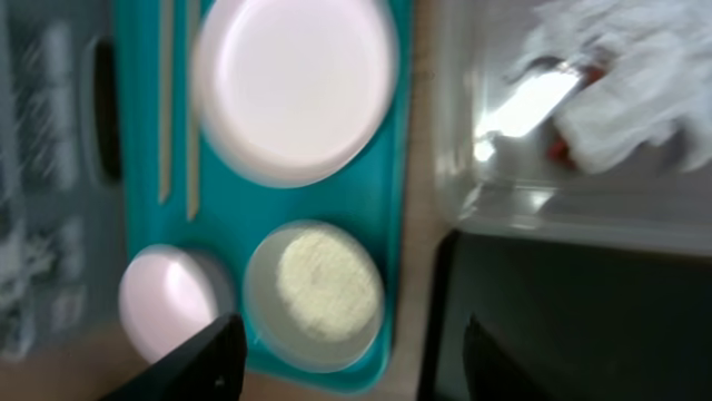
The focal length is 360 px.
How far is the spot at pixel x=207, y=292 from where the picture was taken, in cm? Approximately 32.5 centimetres.
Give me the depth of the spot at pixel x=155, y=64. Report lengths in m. The camera is 0.370 metres from the spot at pixel x=155, y=64.
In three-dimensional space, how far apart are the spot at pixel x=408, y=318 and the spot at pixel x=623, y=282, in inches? About 6.3 inches.
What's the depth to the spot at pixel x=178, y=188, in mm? About 382 millimetres.
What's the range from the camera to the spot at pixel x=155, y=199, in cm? Roughly 39.6 centimetres from the viewpoint.
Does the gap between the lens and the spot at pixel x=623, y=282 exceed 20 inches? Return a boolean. false
